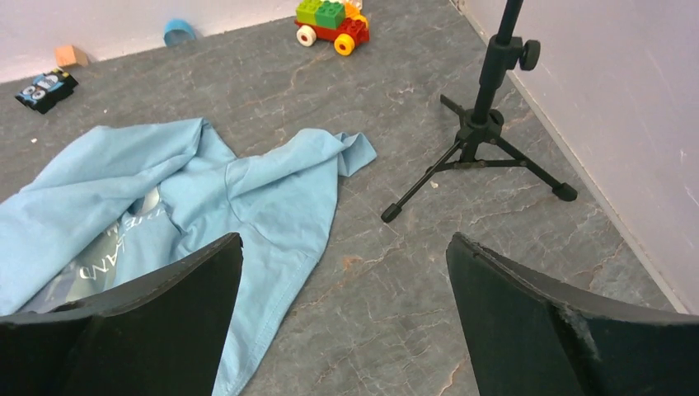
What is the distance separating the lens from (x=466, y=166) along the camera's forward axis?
38.2 centimetres

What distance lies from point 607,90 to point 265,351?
1.374 ft

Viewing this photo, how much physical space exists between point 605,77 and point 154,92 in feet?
1.85

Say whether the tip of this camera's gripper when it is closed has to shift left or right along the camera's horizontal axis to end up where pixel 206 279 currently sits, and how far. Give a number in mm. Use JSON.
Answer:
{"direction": "left", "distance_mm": 42}

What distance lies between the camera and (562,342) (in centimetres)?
6.9

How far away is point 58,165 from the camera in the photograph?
14.68 inches

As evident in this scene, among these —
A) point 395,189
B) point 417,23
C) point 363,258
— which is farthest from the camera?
point 417,23

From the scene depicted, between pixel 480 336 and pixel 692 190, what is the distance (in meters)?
0.32

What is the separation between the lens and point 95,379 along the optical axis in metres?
0.06

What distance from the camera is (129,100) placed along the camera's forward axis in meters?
0.51

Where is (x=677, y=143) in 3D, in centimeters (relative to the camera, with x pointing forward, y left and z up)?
(30.3, -28.3, 4.7)

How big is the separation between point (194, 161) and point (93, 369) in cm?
39.8

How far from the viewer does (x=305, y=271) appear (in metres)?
0.34

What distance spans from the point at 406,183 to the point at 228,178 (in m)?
0.19

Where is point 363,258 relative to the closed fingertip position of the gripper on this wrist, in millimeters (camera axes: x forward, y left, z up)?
(199, -17, -41)

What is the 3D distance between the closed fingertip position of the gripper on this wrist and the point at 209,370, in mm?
68

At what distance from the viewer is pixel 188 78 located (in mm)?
520

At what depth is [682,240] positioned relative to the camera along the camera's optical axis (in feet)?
1.04

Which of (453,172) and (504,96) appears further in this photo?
(504,96)

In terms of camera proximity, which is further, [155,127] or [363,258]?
[155,127]

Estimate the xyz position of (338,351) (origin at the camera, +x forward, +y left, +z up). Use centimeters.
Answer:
(30.6, 0.8, -13.1)

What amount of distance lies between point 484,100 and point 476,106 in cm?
1.1

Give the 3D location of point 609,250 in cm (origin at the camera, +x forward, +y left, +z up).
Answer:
(33.2, -24.6, -4.8)

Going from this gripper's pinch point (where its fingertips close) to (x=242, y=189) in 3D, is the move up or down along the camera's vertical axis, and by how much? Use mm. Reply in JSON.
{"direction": "up", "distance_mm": 27}

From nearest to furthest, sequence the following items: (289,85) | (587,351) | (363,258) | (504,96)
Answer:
(587,351)
(363,258)
(504,96)
(289,85)

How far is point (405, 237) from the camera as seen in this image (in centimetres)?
35.7
